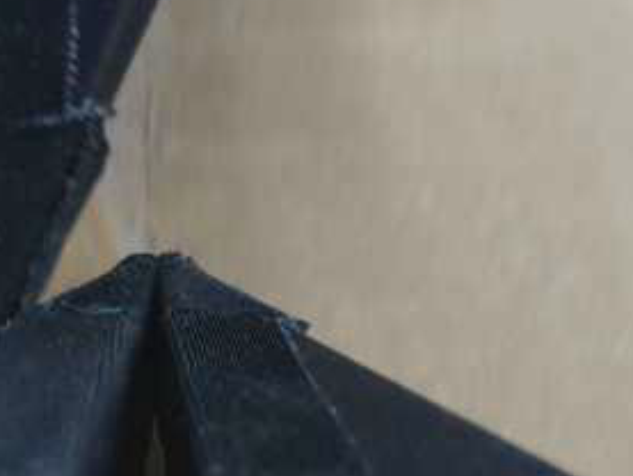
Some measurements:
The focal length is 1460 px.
Q1. Depth reading at the spot at pixel (19, 94) (m)? Return JSON.
A1. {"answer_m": 0.112}

Q2. Does the spot at pixel (222, 371) appear closer to the camera than the spot at pixel (332, 138) in this picture? Return JSON.
A2. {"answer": true}

Q3. From where this photo was taken, how far away is the spot at pixel (186, 90) (m)? Return JSON.
A3. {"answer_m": 0.200}

Q4. The spot at pixel (44, 168) is how far from the spot at pixel (186, 90) (m)? Return JSON.
A4. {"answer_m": 0.087}

Q5. i need the depth for the spot at pixel (44, 168)
(Unit: m) Return JSON.
A5. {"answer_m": 0.114}

